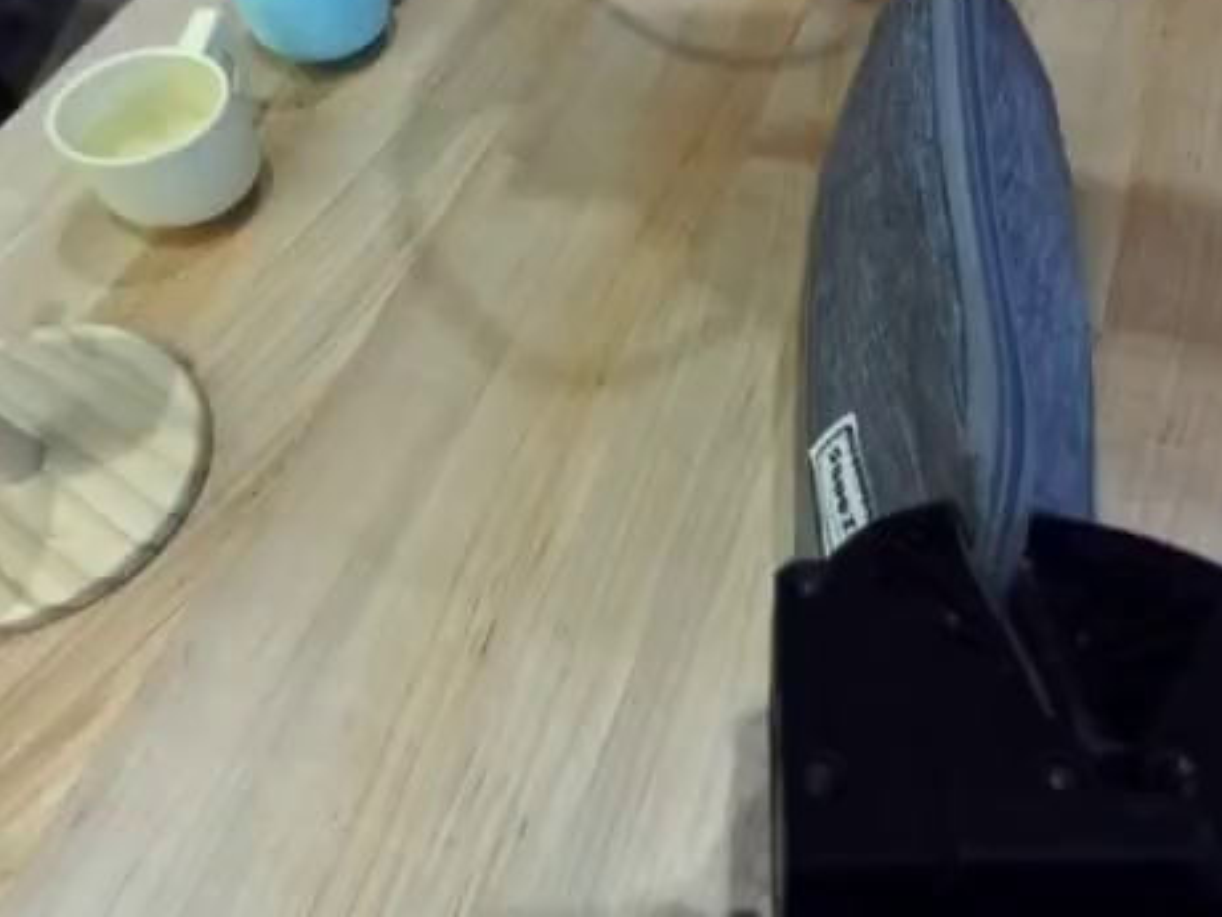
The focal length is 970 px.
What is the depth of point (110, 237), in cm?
33.5
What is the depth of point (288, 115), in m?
0.37
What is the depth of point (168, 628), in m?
0.26
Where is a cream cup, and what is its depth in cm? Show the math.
Position in the image: (152, 118)
Endpoints: (122, 53), (209, 220)
Apparent span = √((209 − 122)² + (220 − 53)²) = 188 px
Physical span ≈ 6.2 cm
Depth = focal length × physical span ÷ apparent span = 970 × 6.2 ÷ 188 = 32.0 cm
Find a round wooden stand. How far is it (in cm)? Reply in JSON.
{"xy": [62, 463], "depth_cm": 28.0}
